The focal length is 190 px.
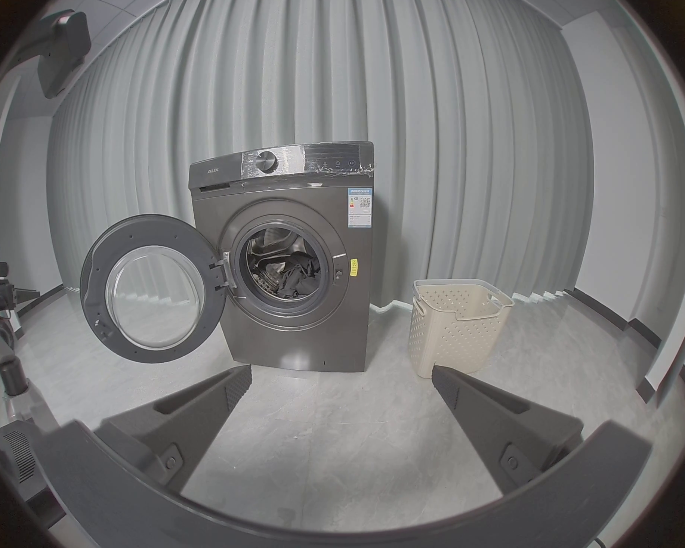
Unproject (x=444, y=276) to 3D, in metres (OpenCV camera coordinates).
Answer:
(0.667, 0.021, 1.192)

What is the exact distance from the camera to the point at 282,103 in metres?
0.794

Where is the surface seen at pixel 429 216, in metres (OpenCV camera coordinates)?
(0.504, -0.332, 1.048)

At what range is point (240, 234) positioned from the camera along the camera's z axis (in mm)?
562

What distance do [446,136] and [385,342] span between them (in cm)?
118.4

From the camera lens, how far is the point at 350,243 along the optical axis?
0.557 meters

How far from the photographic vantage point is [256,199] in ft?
1.683

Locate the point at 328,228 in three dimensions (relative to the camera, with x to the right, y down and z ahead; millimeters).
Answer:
(-41, -132, 547)

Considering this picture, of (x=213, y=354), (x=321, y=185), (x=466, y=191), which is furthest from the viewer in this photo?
(x=466, y=191)

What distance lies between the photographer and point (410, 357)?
2.687 ft

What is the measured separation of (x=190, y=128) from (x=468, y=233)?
184.9 centimetres

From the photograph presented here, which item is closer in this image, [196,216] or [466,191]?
[196,216]

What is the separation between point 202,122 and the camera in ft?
2.679

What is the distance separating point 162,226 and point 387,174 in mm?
1009

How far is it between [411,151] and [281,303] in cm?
103.0

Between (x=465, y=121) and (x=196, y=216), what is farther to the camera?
(x=465, y=121)

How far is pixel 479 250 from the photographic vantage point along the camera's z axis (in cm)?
111.3

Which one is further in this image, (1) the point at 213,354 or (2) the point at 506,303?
(1) the point at 213,354

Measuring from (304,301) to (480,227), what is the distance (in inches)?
44.90

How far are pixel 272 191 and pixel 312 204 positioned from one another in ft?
0.395

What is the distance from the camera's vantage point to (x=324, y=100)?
810 mm

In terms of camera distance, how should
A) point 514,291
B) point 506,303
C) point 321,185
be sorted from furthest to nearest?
1. point 514,291
2. point 506,303
3. point 321,185

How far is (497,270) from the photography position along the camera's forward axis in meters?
1.156
